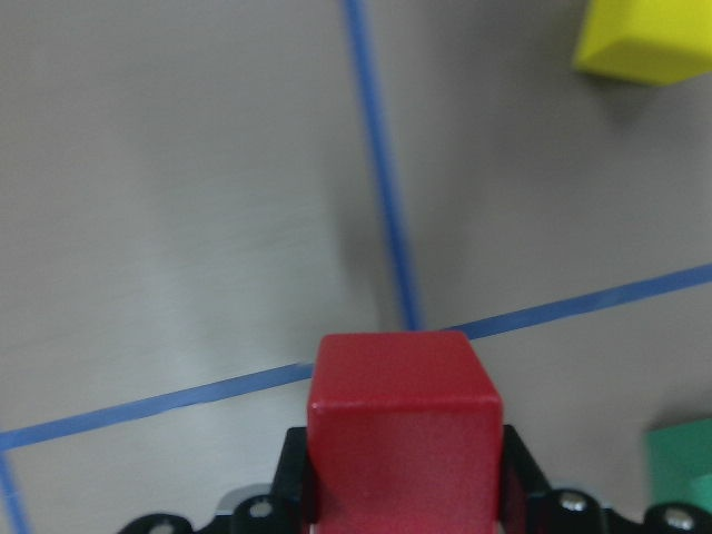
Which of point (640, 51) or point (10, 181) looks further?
point (10, 181)

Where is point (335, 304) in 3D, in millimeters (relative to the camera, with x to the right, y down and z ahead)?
(-17, 22, 289)

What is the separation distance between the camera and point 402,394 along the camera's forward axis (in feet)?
0.451

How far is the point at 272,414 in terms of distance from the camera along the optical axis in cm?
30.1

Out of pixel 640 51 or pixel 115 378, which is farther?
pixel 115 378

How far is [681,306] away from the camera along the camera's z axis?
294 millimetres

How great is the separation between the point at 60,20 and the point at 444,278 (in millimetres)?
236

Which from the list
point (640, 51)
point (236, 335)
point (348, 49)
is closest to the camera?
point (640, 51)

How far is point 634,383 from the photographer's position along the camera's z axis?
30.1 centimetres

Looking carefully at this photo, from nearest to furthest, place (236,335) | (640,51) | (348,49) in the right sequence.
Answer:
1. (640,51)
2. (348,49)
3. (236,335)

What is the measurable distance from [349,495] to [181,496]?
0.701 ft

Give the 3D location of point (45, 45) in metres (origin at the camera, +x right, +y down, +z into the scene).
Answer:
(-0.160, -0.110, 0.258)

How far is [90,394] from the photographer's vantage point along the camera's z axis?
0.295 metres

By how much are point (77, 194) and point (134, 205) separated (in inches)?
1.17

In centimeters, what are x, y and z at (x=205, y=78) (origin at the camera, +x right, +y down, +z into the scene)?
(-8.1, -9.5, 26.4)

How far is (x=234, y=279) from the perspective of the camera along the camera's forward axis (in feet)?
0.936

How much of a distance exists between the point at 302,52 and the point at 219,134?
0.194 ft

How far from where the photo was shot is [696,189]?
0.282 m

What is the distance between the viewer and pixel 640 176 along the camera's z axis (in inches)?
10.98

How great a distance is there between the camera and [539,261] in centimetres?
28.7

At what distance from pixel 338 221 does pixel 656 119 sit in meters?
0.176

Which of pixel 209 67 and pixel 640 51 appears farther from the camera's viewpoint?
pixel 209 67

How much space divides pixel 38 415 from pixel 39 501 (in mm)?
55
